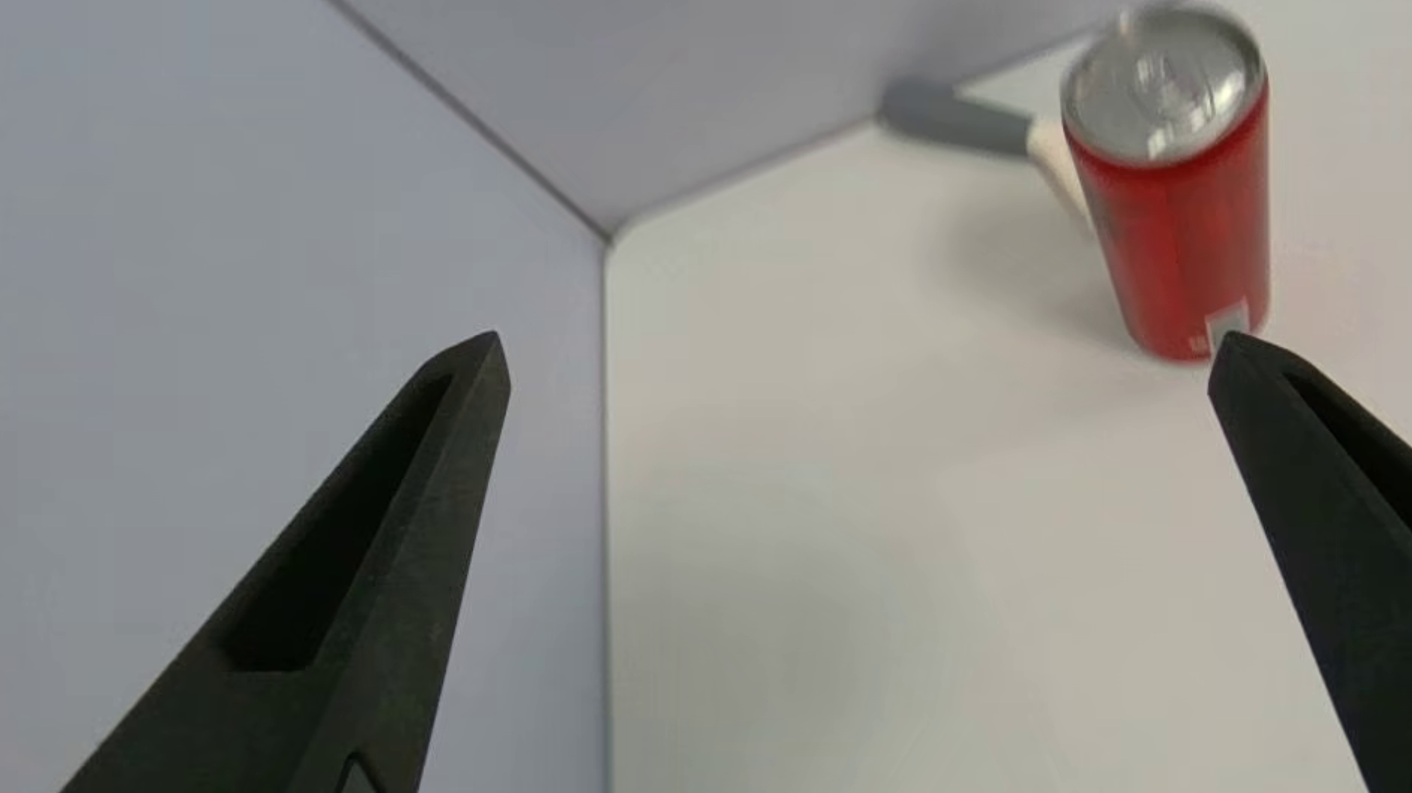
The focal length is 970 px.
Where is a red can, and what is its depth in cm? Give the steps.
Location: (1167, 86)
Opposite edges: (1084, 184), (1268, 182)
Span in pixels = sqrt((1268 - 1084)^2 + (184 - 182)^2) = 184 px
Actual span: about 5.8 cm
Depth = focal length * actual span / span in pixels = 970 * 5.8 / 184 = 30.6 cm
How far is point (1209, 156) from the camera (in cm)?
27.5
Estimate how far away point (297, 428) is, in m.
0.345
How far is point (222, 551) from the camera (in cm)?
30.5
